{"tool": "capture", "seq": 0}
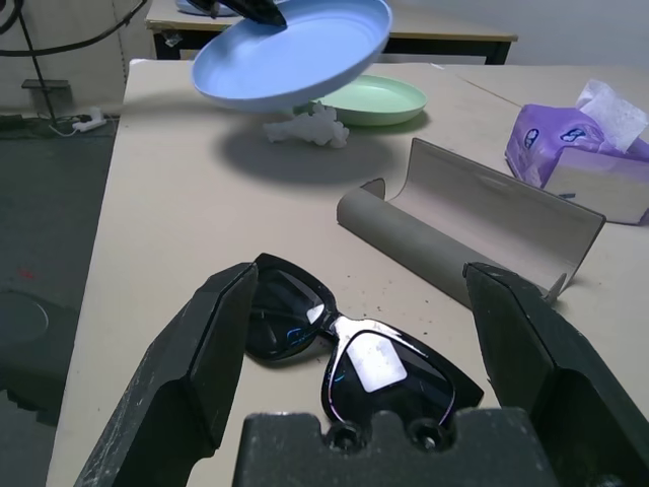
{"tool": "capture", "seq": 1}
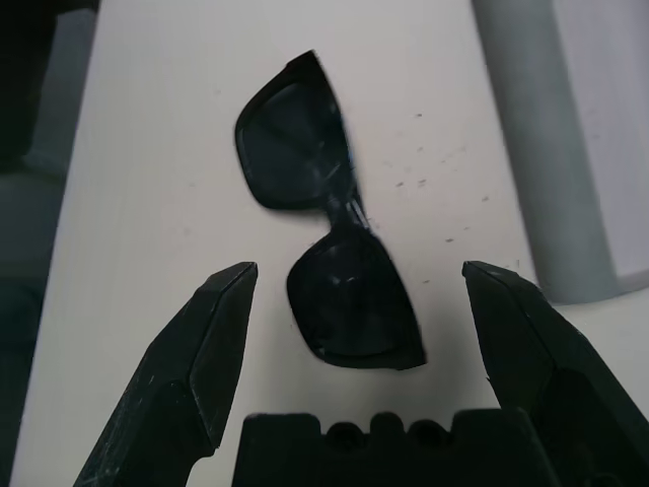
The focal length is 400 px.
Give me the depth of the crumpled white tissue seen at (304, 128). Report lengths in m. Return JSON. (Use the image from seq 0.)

{"result_m": 0.425}

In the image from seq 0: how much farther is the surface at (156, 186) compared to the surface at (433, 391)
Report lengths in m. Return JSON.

{"result_m": 0.154}

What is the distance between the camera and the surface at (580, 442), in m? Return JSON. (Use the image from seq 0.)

{"result_m": 0.073}

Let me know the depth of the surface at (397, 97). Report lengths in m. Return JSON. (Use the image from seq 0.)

{"result_m": 0.580}

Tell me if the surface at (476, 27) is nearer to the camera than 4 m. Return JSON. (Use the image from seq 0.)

{"result": true}

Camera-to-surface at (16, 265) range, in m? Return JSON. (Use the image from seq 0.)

{"result_m": 1.280}

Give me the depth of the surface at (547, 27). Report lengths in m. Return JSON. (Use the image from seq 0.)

{"result_m": 1.746}

